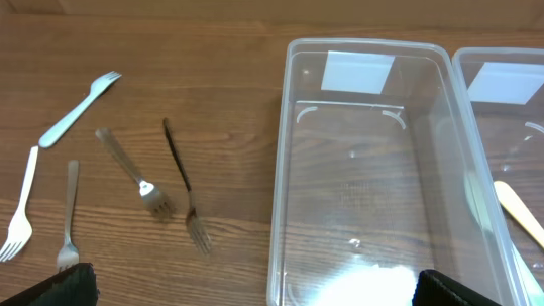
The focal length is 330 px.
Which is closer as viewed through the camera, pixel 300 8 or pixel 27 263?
pixel 27 263

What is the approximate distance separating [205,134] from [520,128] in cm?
42.4

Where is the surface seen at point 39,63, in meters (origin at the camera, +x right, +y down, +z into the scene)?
(-0.384, -0.148, 0.525)

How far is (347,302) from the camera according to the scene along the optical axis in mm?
327

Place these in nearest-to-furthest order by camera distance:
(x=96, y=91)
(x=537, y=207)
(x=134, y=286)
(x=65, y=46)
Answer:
(x=134, y=286)
(x=537, y=207)
(x=96, y=91)
(x=65, y=46)

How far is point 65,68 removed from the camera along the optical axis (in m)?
0.519

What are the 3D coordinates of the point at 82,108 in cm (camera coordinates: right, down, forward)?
(-27.6, -6.5, 46.5)

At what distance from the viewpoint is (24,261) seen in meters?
0.344

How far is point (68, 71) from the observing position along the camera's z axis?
51.5cm

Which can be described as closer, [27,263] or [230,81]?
[27,263]

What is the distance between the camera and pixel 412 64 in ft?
1.339

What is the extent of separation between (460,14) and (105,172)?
1.955ft

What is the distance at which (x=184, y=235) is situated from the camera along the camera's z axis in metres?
0.364

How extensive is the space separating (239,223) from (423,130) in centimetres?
26.7

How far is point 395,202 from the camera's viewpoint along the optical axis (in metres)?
0.390

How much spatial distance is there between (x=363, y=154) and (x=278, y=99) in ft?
0.475

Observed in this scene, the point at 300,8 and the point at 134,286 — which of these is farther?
the point at 300,8

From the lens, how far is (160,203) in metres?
0.383

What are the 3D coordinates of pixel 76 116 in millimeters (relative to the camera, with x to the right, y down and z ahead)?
(-281, -52, 457)

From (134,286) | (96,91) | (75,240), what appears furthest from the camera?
(96,91)

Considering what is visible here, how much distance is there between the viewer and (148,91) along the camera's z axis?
1.605 feet

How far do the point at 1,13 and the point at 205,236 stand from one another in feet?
1.952

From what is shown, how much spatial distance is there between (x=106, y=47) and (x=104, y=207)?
30.4cm
